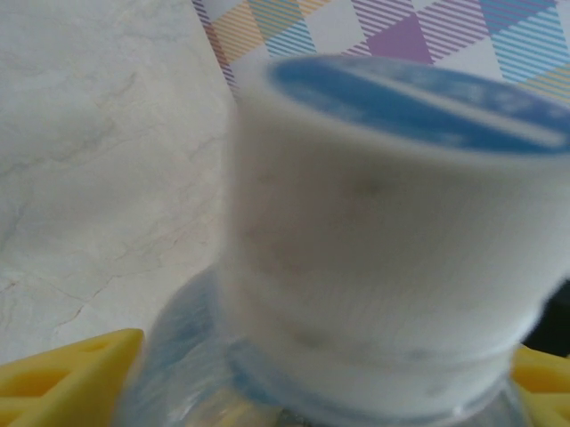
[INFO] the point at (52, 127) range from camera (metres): 0.321
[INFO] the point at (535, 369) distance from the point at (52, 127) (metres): 0.380
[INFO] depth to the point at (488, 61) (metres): 0.568
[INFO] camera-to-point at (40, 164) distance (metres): 0.300
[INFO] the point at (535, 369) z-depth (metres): 0.069
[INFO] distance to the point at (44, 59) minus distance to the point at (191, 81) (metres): -0.215
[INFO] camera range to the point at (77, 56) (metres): 0.371
